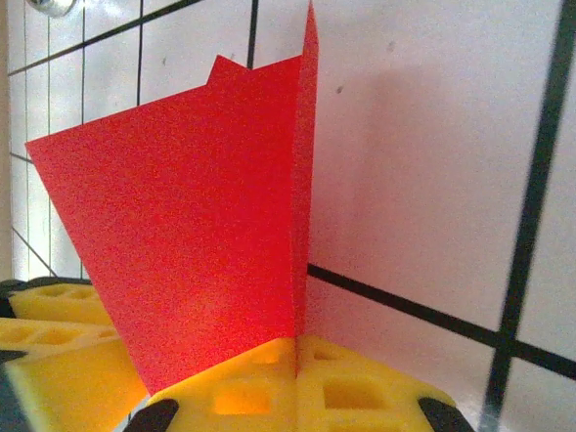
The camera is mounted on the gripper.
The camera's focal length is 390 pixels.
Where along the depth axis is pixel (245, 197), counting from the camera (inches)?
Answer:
4 inches
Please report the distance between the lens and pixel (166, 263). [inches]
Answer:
4 inches
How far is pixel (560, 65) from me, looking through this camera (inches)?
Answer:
3 inches
